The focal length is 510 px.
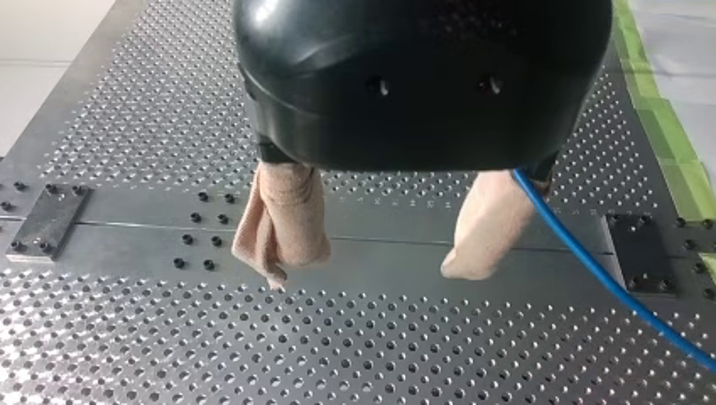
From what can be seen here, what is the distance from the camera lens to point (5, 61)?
770mm

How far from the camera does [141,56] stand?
0.75 metres

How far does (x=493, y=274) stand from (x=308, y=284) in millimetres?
187

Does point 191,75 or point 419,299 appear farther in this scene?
point 191,75

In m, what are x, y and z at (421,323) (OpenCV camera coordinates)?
(0.054, 0.099, 0.483)

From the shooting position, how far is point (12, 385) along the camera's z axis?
44.3 centimetres

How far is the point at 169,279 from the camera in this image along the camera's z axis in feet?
1.68

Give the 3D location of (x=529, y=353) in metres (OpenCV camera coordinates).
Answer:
(0.150, 0.123, 0.466)

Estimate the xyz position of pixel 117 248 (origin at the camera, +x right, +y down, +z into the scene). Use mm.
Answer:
(-256, 32, 534)

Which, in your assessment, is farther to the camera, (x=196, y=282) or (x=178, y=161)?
(x=178, y=161)

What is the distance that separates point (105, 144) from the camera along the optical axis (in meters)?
0.63

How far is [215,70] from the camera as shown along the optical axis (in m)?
0.73

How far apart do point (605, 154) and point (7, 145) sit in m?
0.76

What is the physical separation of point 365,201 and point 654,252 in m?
0.31

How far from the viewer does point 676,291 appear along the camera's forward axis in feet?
1.66

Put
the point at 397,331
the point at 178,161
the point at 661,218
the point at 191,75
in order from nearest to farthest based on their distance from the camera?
the point at 397,331, the point at 661,218, the point at 178,161, the point at 191,75

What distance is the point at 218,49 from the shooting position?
2.495 feet

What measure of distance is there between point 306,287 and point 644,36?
66.6 centimetres

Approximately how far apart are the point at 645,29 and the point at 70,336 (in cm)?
88.3

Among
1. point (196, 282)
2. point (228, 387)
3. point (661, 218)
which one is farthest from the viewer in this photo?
point (661, 218)

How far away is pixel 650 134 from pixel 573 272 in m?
0.26

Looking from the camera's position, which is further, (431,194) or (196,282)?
(431,194)

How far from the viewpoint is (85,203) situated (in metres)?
0.57
